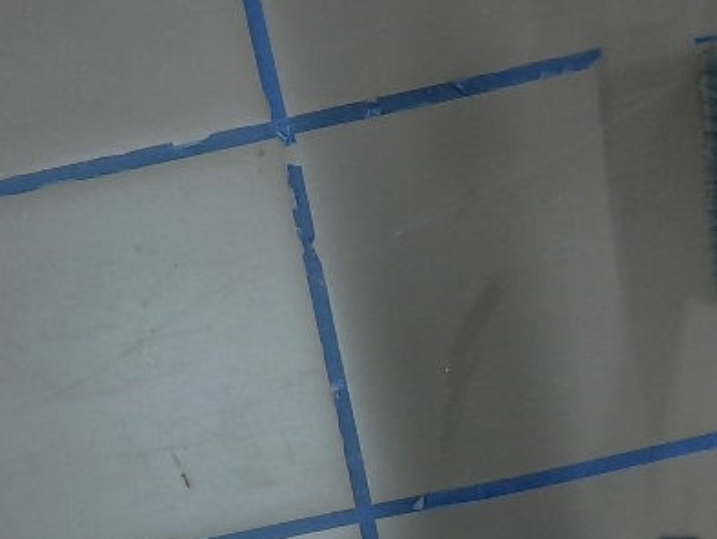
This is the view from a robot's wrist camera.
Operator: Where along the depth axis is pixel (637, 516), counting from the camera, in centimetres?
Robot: 52.2 centimetres
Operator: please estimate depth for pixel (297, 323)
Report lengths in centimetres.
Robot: 49.5 centimetres
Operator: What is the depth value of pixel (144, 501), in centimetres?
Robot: 50.7 centimetres
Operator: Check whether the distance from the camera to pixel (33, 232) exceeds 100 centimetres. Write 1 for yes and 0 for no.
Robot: 0
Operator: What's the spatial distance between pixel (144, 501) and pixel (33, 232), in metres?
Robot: 0.174 metres
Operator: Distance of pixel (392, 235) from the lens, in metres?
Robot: 0.489 metres
